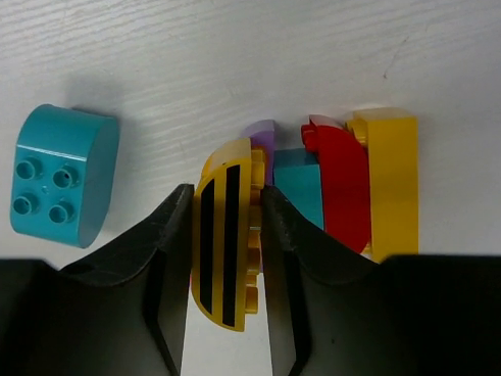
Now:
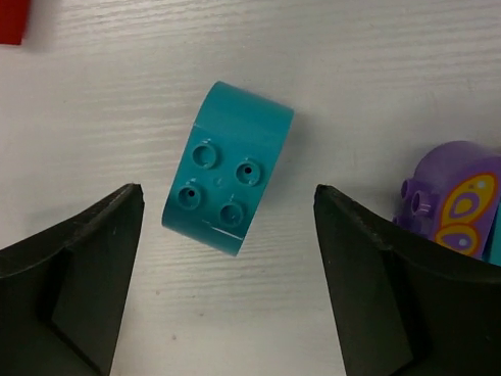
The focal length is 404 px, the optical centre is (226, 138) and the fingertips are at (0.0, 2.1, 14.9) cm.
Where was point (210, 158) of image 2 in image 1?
[32, 171]
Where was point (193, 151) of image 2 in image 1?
[16, 168]
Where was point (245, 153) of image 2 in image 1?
[59, 162]
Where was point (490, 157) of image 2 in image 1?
[258, 133]
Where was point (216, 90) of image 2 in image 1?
[36, 113]
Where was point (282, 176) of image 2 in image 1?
[125, 174]
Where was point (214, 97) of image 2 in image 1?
[34, 119]
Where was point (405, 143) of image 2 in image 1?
[220, 128]
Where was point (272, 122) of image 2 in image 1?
[82, 131]
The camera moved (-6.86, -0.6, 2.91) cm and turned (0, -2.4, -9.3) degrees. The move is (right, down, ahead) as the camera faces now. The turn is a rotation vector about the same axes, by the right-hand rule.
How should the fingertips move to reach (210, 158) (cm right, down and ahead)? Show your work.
Same point in image 1: (32, 171)
Lens distortion: small
Corrected for the turn = (32, 171) rotated by (0, 2.4, 9.3) degrees = (50, 141)
Disparity in x = 50 - 210 = -160 px
Pixels from centre = 50 - 226 = -176 px
Depth = (focal length · move right - pixels from centre · move ahead) / disparity = (404 · (-6.86) - (-176) · 2.91) / (-160) = (-2771.44 - (-512.16)) / (-160) = -2259.28 / (-160) = 14.1 cm
Right of the camera = (x - centre x) · depth / focal length = (210 - 226) · 14.1 / 404 = -0.6 cm
Down from the camera = (y - centre y) · depth / focal length = (158 - 138) · 14.1 / 404 = 0.7 cm
Offset = (right, down, depth) - fingertips = (-0.6, 0.7, 14.1) - (0.0, 2.1, 14.9) = (-0.6, -1.4, -0.8) cm
Between the fingers? maybe
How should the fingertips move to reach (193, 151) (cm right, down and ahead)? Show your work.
Same point in image 1: (16, 168)
Lens distortion: small
Corrected for the turn = (16, 168) rotated by (0, 2.4, 9.3) degrees = (35, 135)
Disparity in x = 35 - 193 = -158 px
Pixels from centre = 35 - 226 = -191 px
Depth = (focal length · move right - pixels from centre · move ahead) / disparity = (404 · (-6.86) - (-191) · 2.91) / (-158) = (-2771.44 - (-555.81)) / (-158) = -2215.63 / (-158) = 14.0 cm
Right of the camera = (x - centre x) · depth / focal length = (193 - 226) · 14.0 / 404 = -1.1 cm
Down from the camera = (y - centre y) · depth / focal length = (151 - 138) · 14.0 / 404 = 0.5 cm
Offset = (right, down, depth) - fingertips = (-1.1, 0.5, 14.0) - (0.0, 2.1, 14.9) = (-1.1, -1.6, -0.9) cm
Between the fingers? maybe
